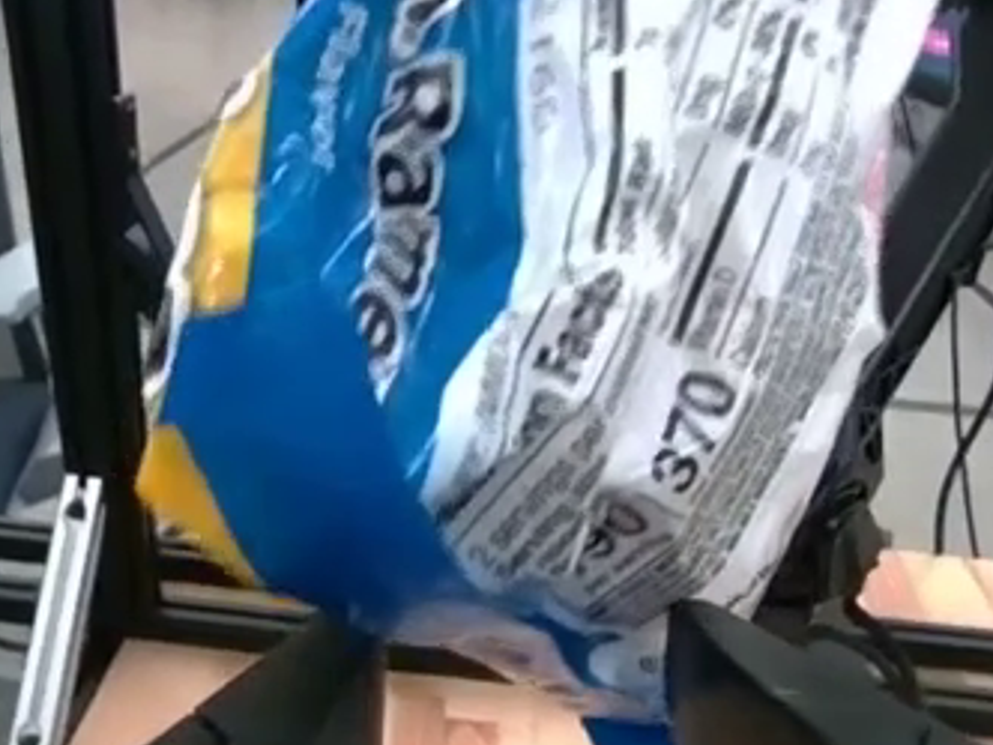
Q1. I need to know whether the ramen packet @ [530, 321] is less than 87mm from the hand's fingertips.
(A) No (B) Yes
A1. B

